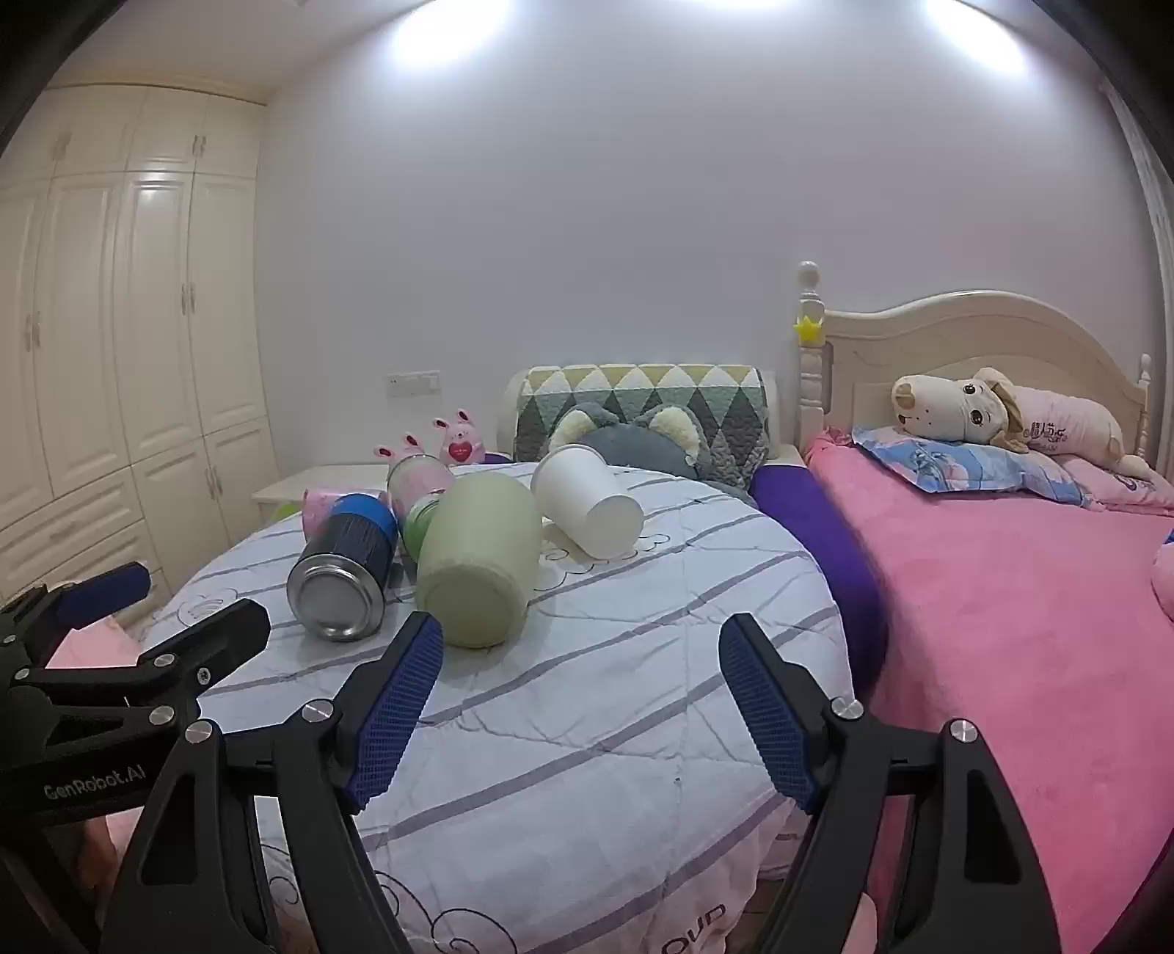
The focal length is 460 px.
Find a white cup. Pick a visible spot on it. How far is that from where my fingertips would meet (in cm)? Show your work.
Where the fingertips would meet: pixel (583, 627), depth ≈ 12.9 cm
White cup: pixel (577, 488), depth ≈ 34.1 cm
Ahead = object depth - fingertip depth = 34.1 - 12.9 = 21.2 cm
Right of the fingertips ≈ -0.3 cm
Down from the fingertips ≈ -4.7 cm
Distance = √(ahead² + right² + down²) = √(21.2² + (-0.3)² + (-4.7)²) = 21.7 cm
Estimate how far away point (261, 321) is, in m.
1.629
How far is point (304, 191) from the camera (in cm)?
134.4
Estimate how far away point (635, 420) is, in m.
1.057
